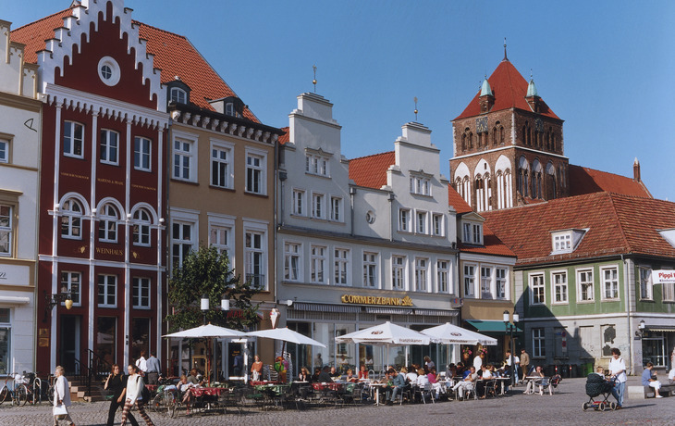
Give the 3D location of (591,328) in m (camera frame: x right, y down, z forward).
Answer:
(14.47, 6.56, 59.31)

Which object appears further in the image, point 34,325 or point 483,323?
point 483,323

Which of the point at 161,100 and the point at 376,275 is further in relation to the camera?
the point at 376,275

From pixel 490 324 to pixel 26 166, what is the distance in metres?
27.9

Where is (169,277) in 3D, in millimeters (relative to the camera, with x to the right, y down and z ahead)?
(-6415, 2456, 39781)

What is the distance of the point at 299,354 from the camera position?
1781 inches

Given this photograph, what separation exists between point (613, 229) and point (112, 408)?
42.3 m

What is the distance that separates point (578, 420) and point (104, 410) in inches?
543

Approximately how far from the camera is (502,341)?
2234 inches

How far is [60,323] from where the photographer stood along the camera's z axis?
3591 cm

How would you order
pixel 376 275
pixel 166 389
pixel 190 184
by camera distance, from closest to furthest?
pixel 166 389 < pixel 190 184 < pixel 376 275

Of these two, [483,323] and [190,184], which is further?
[483,323]

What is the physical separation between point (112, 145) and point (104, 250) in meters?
3.99

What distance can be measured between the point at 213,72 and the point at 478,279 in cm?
1844

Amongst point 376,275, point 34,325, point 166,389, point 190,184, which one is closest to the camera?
point 166,389

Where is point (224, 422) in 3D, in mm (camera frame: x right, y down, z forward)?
(-2901, 5364, 26656)

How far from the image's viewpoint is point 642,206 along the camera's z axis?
208 feet

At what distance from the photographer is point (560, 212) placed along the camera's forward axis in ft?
215

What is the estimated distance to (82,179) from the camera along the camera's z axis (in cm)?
3716

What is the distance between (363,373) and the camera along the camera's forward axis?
1526 inches

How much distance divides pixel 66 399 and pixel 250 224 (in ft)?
68.3

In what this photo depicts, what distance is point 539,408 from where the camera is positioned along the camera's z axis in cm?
3064

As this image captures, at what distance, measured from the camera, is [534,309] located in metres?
62.6
